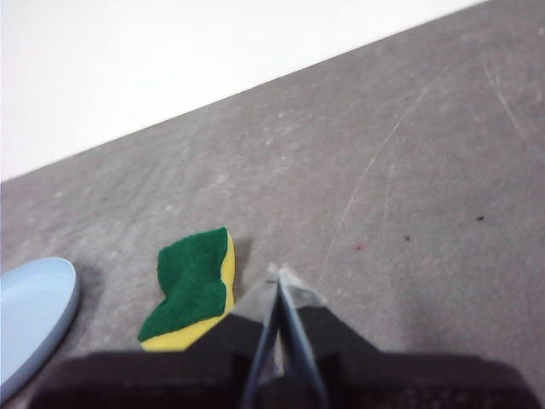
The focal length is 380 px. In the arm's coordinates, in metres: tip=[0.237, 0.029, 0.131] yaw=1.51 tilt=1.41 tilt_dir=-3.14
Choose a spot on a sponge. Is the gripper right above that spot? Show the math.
Sponge: pixel (193, 289)
Spot straight below the gripper: below the picture
Offset right in the picture ≈ -0.100 m
Offset up in the picture ≈ 0.122 m
Picture right, in the arm's axes = (cos(yaw), sin(yaw)) = (cos(1.51), sin(1.51)) = (0.061, 0.998)
Picture up, in the arm's axes = (-sin(yaw), cos(yaw)) = (-0.998, 0.061)
Move = offset right · picture right + offset up · picture up = -0.100 · (0.061, 0.998) + 0.122 · (-0.998, 0.061) = (-0.128, -0.092) m
New position = tip + move = (0.237, 0.029) + (-0.128, -0.092) = (0.109, -0.063) m
Length of the move = √((-0.128)² + (-0.092)²) = 0.158 m
Lined up (within 0.02 m)? 0.158 ≥ 0.02, so no
